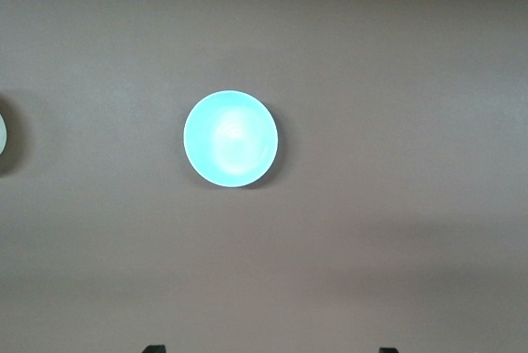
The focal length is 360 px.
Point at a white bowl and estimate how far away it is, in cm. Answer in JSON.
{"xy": [3, 136], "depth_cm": 48.9}
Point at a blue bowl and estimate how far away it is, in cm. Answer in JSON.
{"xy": [231, 140], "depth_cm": 49.3}
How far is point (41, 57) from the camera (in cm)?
47.6
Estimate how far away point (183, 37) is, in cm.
47.4
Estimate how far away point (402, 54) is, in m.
0.480
